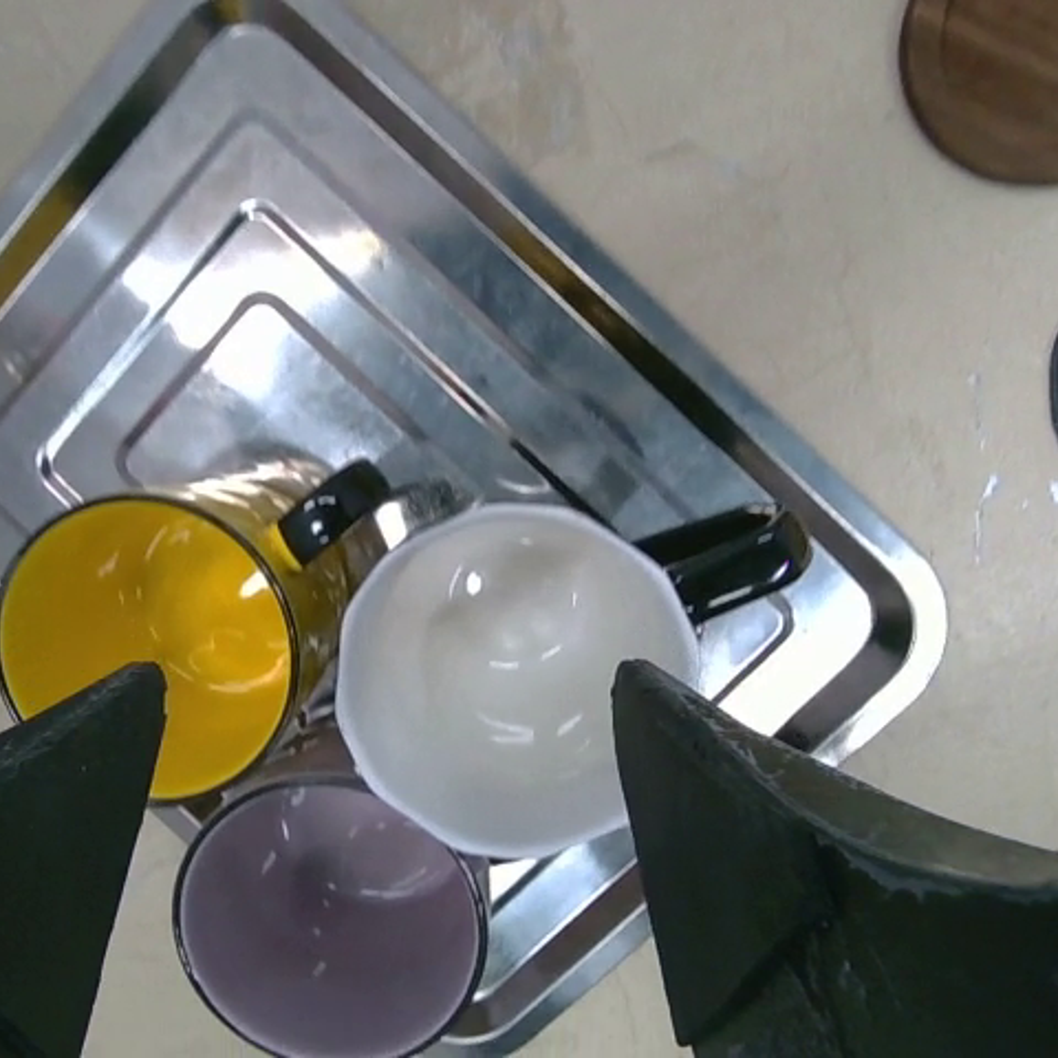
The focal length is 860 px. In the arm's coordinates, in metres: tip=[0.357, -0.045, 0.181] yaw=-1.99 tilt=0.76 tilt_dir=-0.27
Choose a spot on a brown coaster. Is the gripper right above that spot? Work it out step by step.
Brown coaster: at (1012, 82)
Going straight down, the gripper lands at: (468, 567)
Error right in the image ≈ 0.173 m
Error up in the image ≈ 0.158 m
Image right, in the arm's axes = (cos(yaw), sin(yaw)) = (cos(-1.99), sin(-1.99)) = (-0.407, -0.913)
Image up, in the arm's axes = (-sin(yaw), cos(yaw)) = (0.913, -0.407)
Move = error right × image right + error up × image up = 0.173 × (-0.407, -0.913) + 0.158 × (0.913, -0.407) = (0.074, -0.222) m
Target = tip + move = (0.357, -0.045) + (0.074, -0.222) = (0.431, -0.267) m
Length of the move = √(0.074² + (-0.222)²) = 0.234 m
Lined up (within 0.02 m)? 0.234 ≥ 0.02, so no
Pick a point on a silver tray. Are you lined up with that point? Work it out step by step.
Silver tray: at (258, 254)
Going straight down, the gripper lands at: (468, 567)
Error right in the image ≈ -0.074 m
Error up in the image ≈ 0.112 m
Image right, in the arm's axes = (cos(yaw), sin(yaw)) = (cos(-1.99), sin(-1.99)) = (-0.407, -0.913)
Image up, in the arm's axes = (-sin(yaw), cos(yaw)) = (0.913, -0.407)
Move = error right × image right + error up × image up = -0.074 × (-0.407, -0.913) + 0.112 × (0.913, -0.407) = (0.132, 0.022) m
Target = tip + move = (0.357, -0.045) + (0.132, 0.022) = (0.489, -0.023) m
Length of the move = √(0.132² + 0.022²) = 0.134 m
Lined up (within 0.02 m)? 0.134 ≥ 0.02, so no
